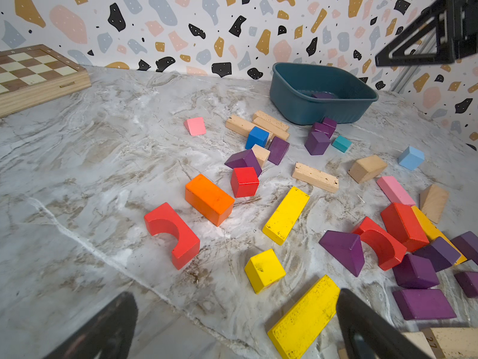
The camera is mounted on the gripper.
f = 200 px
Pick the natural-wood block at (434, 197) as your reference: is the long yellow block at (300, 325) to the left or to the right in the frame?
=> Left.
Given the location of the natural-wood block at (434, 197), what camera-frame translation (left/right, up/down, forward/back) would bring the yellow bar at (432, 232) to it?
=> 5.2 centimetres to the right, 4.5 centimetres up and 5.0 centimetres forward.
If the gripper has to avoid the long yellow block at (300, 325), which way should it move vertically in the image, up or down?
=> Up.
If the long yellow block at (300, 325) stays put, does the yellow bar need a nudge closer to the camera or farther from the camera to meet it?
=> Closer.
